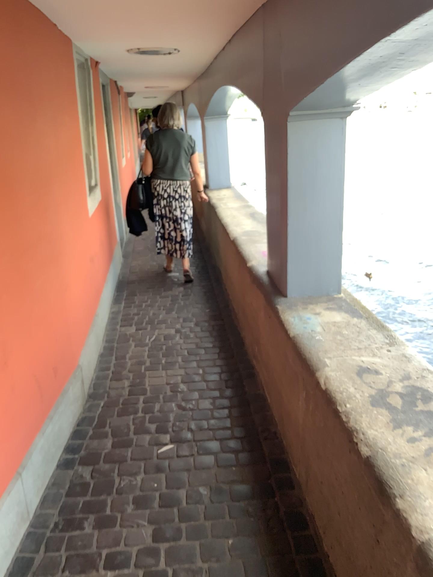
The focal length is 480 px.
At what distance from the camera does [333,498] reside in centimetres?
153

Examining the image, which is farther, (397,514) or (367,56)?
(367,56)

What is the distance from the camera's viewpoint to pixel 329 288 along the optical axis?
7.85 ft

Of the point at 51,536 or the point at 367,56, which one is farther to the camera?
the point at 51,536

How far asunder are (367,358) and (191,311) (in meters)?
2.22

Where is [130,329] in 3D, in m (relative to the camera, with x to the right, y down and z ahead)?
(-0.62, 0.34, 3.53)

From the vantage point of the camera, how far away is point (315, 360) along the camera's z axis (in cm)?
177

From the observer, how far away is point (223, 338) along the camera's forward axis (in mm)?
3369

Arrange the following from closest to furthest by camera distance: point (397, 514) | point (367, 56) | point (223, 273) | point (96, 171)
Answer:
point (397, 514) → point (367, 56) → point (96, 171) → point (223, 273)

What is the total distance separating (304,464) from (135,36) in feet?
8.69

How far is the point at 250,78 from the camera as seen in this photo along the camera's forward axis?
2.68m

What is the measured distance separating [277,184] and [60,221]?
3.59 feet

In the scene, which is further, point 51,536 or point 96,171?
point 96,171

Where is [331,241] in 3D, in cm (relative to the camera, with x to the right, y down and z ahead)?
(55, -20, 232)

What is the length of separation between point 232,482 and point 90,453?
683 millimetres

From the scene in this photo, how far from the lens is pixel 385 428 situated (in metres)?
1.36

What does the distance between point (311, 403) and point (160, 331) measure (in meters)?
1.91

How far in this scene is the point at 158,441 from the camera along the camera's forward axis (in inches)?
90.4

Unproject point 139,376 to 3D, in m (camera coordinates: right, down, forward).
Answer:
(-0.45, 0.56, 2.87)

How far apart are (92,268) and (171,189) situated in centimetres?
146

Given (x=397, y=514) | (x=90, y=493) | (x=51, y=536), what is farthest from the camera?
(x=90, y=493)

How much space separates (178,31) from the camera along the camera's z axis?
294 cm

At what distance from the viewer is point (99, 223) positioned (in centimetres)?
378
